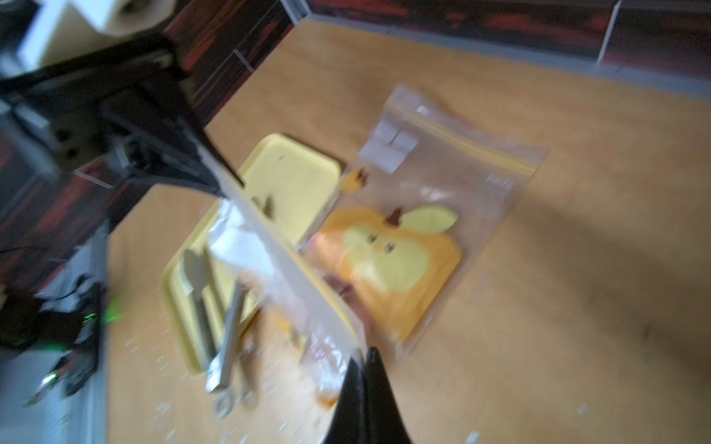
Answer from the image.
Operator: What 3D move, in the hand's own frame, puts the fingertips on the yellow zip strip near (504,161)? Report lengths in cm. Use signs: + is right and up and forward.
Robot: [14.0, 2.7, 18.1]
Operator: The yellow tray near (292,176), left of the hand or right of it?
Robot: left
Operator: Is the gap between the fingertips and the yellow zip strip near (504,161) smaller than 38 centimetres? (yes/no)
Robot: Yes.
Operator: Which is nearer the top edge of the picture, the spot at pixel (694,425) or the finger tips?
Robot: The finger tips.
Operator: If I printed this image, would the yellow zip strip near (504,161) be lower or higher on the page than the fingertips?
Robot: Higher.
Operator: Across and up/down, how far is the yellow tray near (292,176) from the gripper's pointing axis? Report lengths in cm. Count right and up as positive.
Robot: [-10.6, -2.8]
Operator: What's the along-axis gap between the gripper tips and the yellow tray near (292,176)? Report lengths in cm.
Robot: 30.7
